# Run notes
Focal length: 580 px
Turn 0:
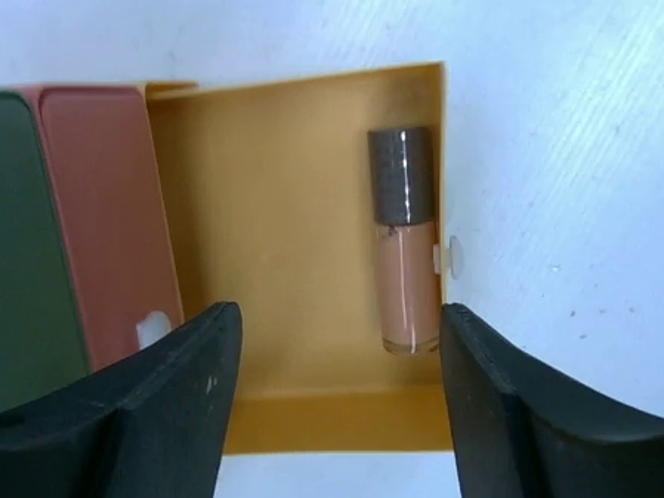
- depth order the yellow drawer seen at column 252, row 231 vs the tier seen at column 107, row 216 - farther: the yellow drawer
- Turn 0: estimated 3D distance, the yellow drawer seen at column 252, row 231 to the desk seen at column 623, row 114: 203 mm
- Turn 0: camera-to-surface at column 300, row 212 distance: 317 mm
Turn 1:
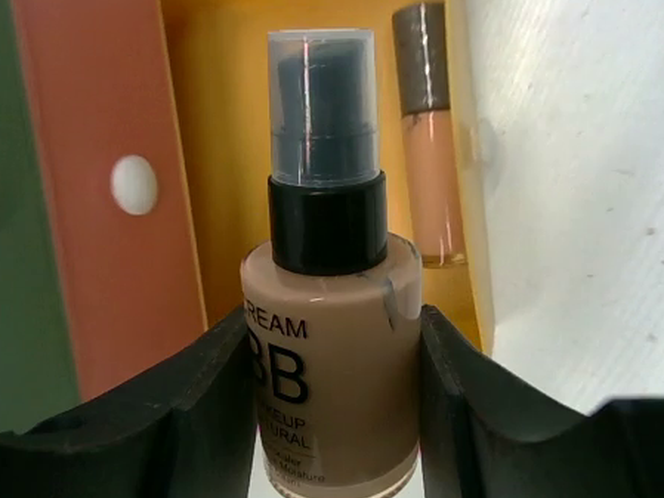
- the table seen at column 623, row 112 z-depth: 249 mm
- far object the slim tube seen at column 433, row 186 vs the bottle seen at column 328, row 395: the slim tube
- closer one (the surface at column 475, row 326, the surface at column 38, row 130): the surface at column 38, row 130
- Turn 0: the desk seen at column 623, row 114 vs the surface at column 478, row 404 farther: the desk seen at column 623, row 114
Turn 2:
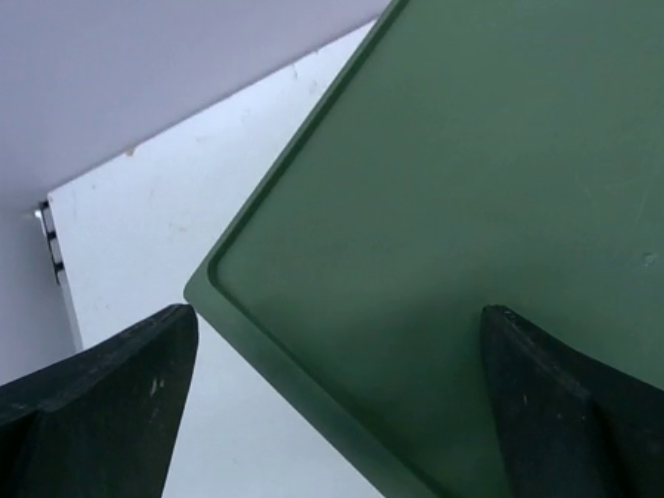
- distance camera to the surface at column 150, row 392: 118 mm
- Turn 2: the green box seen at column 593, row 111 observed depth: 148 mm
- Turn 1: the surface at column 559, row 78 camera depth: 256 mm
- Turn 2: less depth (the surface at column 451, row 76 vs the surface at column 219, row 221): the surface at column 451, row 76
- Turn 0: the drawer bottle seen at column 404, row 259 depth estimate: 287 mm
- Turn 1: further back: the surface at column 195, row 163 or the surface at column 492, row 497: the surface at column 195, row 163
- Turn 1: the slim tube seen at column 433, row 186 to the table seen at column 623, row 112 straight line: 90 mm
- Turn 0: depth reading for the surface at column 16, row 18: 306 mm
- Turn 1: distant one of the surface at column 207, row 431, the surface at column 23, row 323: the surface at column 23, row 323
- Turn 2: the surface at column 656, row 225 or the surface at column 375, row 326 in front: the surface at column 656, row 225
